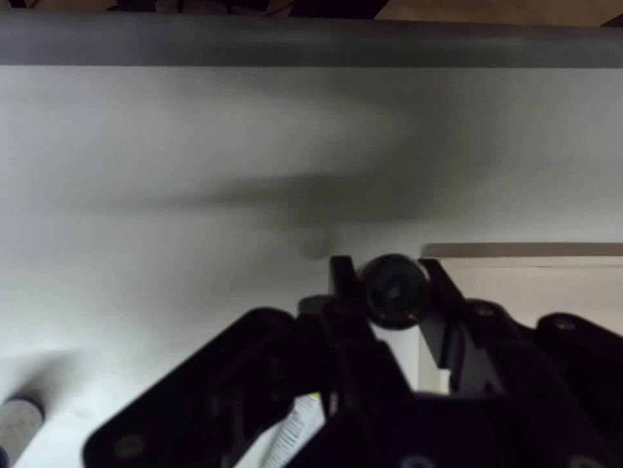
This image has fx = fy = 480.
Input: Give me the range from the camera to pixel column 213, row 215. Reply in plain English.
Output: The camera sees pixel column 213, row 215 at a depth of 28 centimeters.
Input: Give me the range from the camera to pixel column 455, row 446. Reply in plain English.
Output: The camera sees pixel column 455, row 446 at a depth of 8 centimeters.
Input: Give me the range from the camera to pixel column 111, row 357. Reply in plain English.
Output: The camera sees pixel column 111, row 357 at a depth of 26 centimeters.
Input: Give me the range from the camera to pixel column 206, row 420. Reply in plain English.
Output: The camera sees pixel column 206, row 420 at a depth of 9 centimeters.
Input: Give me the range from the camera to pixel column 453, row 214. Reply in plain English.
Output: The camera sees pixel column 453, row 214 at a depth of 32 centimeters.
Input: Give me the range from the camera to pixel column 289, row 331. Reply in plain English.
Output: The camera sees pixel column 289, row 331 at a depth of 12 centimeters.
